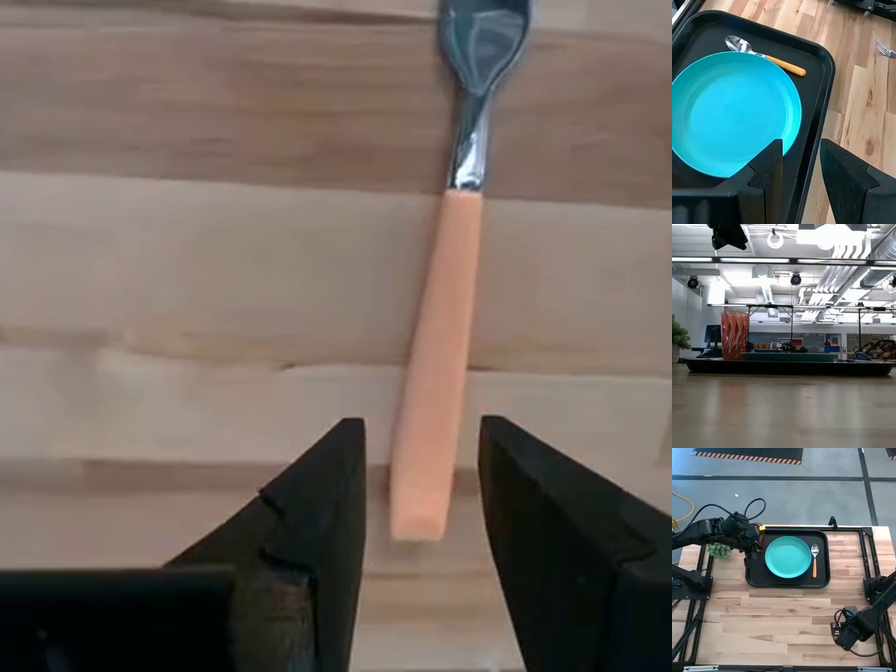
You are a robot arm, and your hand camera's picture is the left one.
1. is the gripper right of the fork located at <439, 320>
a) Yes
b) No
b
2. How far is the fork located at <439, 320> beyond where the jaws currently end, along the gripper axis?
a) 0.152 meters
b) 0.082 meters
b
